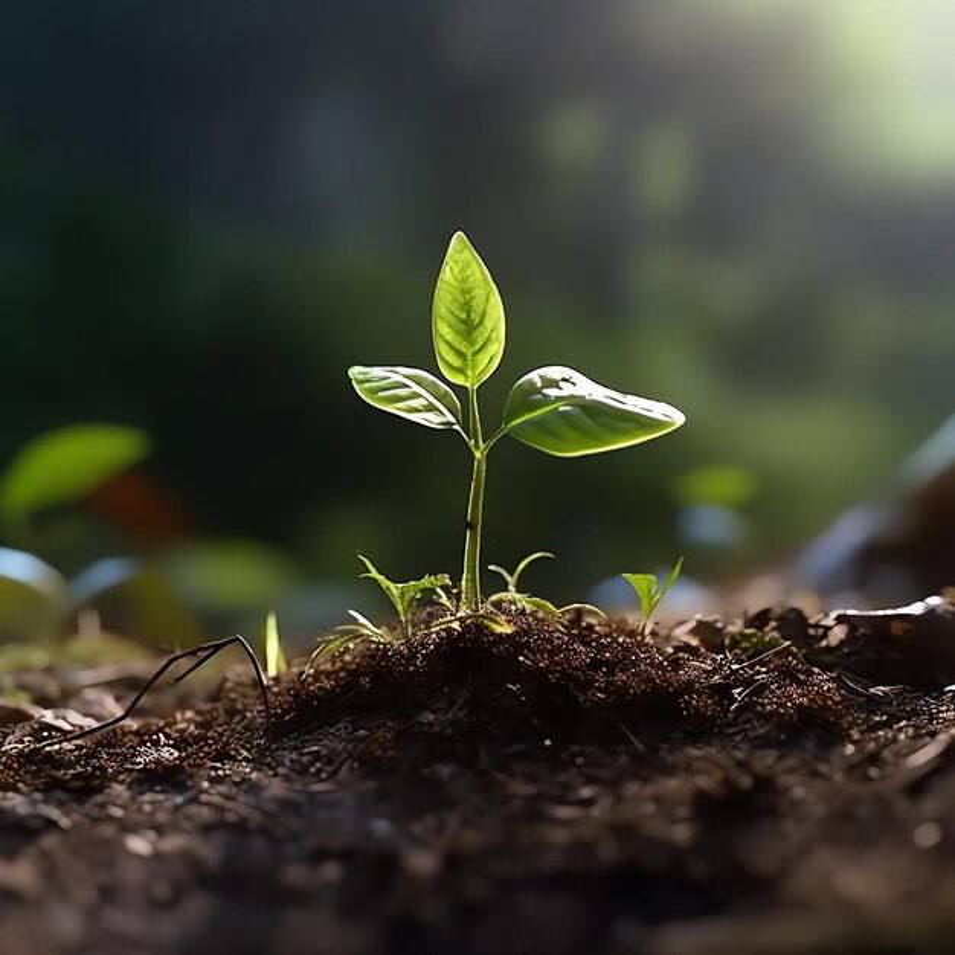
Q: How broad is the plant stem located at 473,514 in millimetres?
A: 4 millimetres
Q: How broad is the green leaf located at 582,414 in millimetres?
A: 21 millimetres
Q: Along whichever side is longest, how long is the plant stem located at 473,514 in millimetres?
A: 59 millimetres
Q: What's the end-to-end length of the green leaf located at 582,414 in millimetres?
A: 45 millimetres
